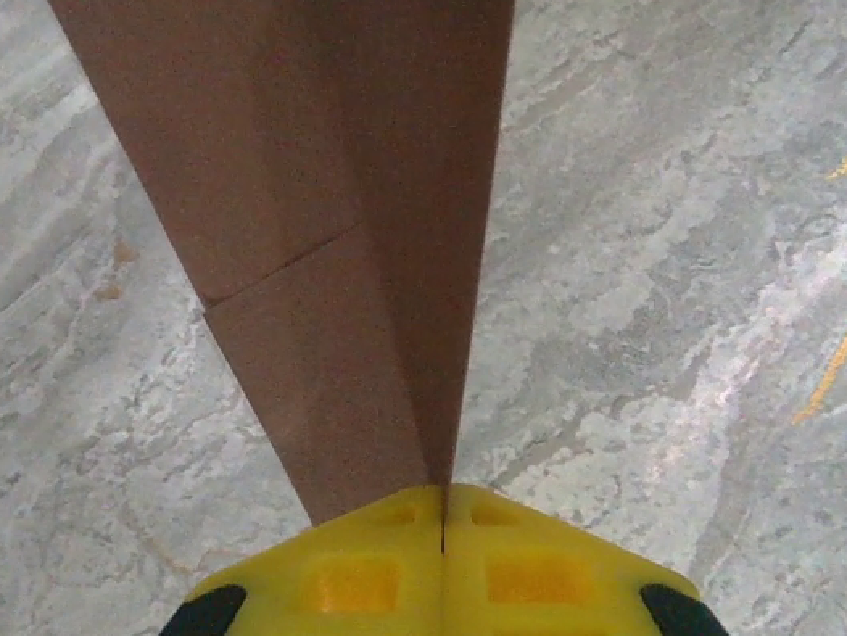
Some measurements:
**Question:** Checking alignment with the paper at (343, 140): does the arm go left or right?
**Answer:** Left.

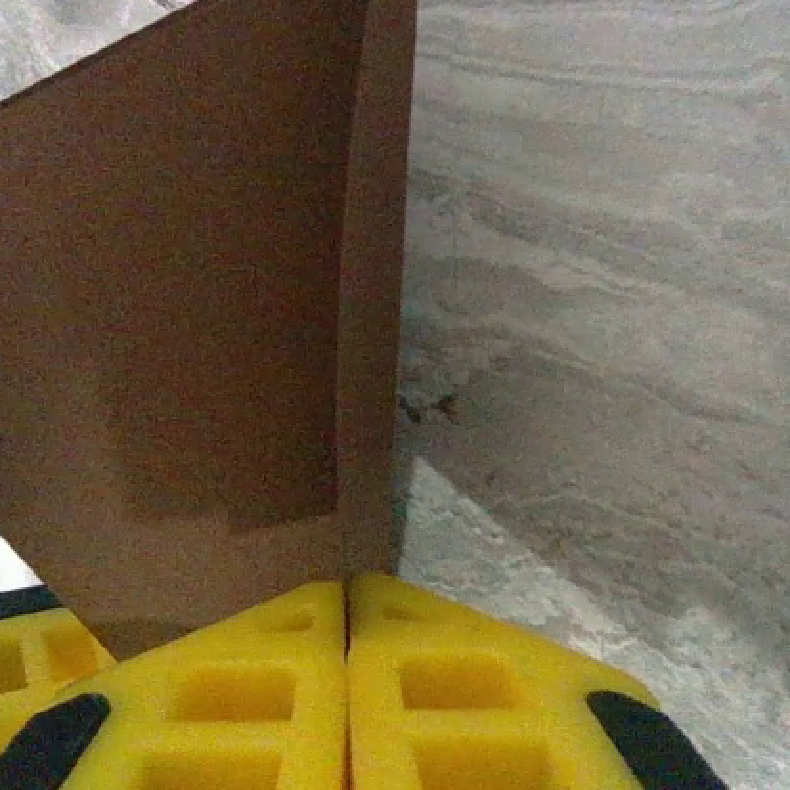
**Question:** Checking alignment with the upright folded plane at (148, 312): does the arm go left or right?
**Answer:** Left.

